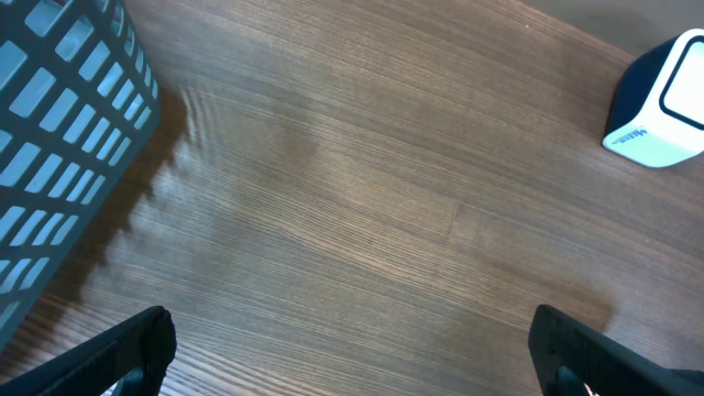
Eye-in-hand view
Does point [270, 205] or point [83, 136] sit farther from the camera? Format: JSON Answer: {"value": "point [270, 205]"}
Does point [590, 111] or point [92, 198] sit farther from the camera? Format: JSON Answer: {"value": "point [590, 111]"}
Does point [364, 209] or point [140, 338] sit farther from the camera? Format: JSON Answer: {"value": "point [364, 209]"}
